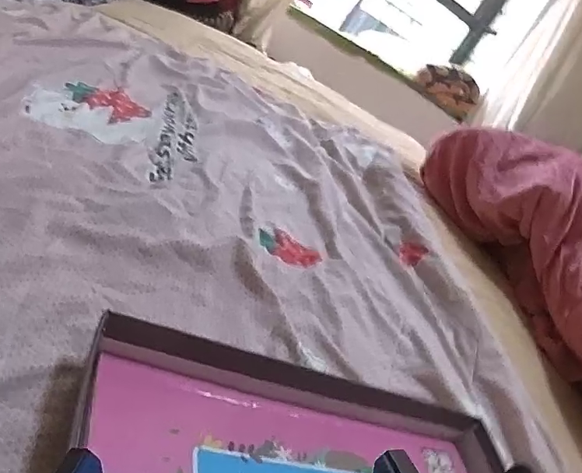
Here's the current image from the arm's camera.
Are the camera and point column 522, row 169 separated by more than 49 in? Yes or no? no
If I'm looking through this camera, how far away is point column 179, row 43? 44.3 in
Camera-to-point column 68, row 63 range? 22.3 in
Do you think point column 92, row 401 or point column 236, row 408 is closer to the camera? point column 92, row 401
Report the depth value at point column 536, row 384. 24.5 in
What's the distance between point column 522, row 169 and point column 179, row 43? 33.2 in
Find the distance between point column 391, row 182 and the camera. 30.9 in
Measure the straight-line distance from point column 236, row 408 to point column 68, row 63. 20.6 in
